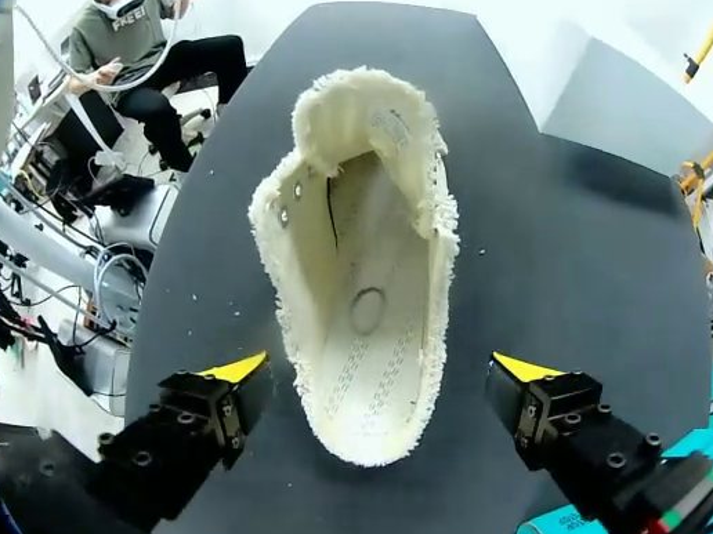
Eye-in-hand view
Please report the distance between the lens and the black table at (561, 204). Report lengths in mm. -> 221 mm
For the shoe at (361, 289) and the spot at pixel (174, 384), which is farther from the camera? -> the shoe at (361, 289)
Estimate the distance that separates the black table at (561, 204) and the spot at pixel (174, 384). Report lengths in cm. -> 30.6 cm
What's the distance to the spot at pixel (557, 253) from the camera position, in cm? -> 20.5 cm
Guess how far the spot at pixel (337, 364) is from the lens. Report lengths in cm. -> 17.4 cm
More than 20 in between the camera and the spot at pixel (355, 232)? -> no
